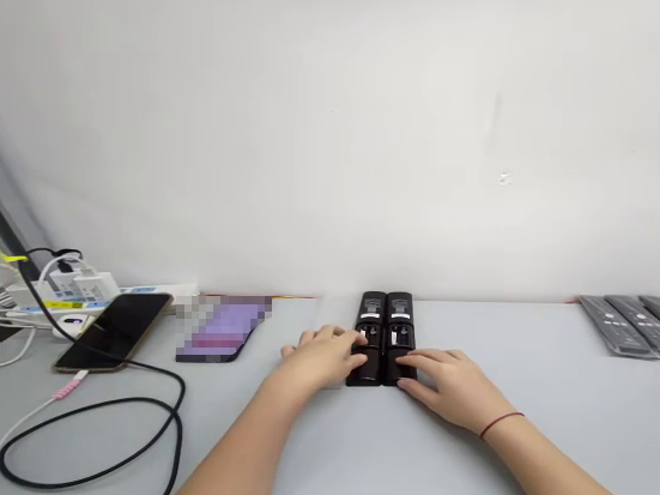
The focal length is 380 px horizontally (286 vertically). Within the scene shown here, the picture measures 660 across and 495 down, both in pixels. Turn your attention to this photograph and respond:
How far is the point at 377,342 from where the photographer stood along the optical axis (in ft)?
1.630

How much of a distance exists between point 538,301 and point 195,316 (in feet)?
1.790

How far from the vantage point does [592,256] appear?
522mm

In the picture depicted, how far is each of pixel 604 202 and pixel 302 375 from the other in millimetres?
481

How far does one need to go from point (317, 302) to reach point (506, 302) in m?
0.318

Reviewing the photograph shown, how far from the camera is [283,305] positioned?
0.625 metres

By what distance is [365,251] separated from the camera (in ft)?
1.914

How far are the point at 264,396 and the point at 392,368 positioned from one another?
167mm

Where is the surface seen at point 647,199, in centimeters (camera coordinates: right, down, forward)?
(43.5, -8.7, 45.2)

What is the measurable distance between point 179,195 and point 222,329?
25.8 centimetres

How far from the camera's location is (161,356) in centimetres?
52.5

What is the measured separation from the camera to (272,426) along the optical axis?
1.055 ft

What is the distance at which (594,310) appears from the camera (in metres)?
0.515

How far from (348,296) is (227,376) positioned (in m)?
0.230

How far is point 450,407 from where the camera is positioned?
34.8 centimetres

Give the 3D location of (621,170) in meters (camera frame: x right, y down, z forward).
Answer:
(0.377, -0.133, 0.435)

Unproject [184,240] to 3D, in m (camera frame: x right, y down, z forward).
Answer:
(-0.214, -0.013, 0.632)

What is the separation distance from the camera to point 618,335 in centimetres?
45.2
